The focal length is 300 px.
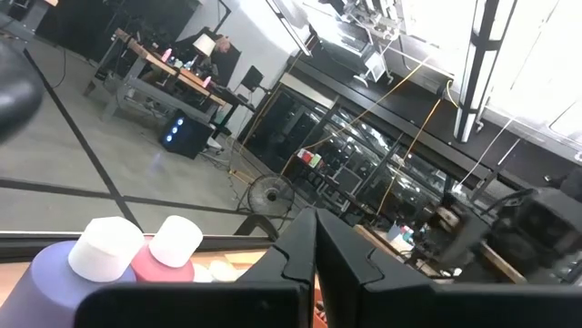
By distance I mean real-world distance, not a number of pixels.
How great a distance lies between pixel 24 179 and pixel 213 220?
133.2 centimetres

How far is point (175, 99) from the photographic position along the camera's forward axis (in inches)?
131.23

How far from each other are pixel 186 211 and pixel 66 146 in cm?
97.3

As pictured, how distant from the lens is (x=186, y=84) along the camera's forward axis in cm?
335.7

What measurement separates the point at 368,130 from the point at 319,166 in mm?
921

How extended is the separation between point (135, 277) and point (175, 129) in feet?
11.30

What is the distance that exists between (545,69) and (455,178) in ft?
5.21

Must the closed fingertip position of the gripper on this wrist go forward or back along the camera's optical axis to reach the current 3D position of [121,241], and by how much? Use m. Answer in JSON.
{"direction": "forward", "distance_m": 0.035}

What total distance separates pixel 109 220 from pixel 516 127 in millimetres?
4337

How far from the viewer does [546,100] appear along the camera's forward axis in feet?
9.37

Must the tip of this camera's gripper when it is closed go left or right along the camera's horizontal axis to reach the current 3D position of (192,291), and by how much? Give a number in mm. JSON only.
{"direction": "left", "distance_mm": 22}

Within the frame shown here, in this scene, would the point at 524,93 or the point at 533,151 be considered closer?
the point at 524,93

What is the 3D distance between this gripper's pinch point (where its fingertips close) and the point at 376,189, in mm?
4182

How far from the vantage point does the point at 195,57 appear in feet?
11.53

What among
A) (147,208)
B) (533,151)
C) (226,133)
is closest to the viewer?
(147,208)

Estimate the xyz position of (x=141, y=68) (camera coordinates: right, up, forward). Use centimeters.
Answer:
(-149.5, 96.5, 288.6)

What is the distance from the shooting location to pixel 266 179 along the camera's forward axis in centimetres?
332.9

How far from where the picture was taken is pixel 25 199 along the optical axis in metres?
1.47

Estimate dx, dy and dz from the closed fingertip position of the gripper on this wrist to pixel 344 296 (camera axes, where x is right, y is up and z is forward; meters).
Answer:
(0.003, -0.013, -0.036)

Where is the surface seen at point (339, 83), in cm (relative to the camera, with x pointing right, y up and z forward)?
(74.7, 133.2, 471.1)

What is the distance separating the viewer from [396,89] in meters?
4.37

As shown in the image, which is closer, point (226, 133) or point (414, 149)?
point (414, 149)

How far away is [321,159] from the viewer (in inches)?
171.93

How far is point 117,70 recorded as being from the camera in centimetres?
310.5

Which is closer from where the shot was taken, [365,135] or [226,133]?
[365,135]

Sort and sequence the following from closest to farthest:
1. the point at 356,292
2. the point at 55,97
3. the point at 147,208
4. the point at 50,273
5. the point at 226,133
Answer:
the point at 356,292 < the point at 50,273 < the point at 147,208 < the point at 55,97 < the point at 226,133

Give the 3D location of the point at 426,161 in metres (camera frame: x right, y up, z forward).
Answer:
(1.804, 0.069, 3.982)
